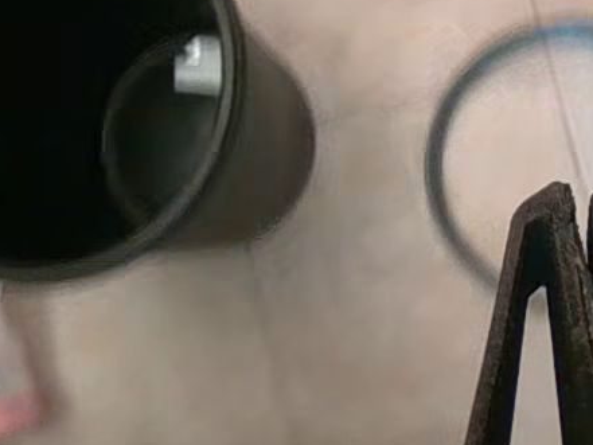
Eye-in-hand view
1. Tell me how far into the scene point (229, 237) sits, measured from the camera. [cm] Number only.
70.7
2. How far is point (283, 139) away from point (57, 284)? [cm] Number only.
20.1
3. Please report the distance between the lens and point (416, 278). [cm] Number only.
76.3
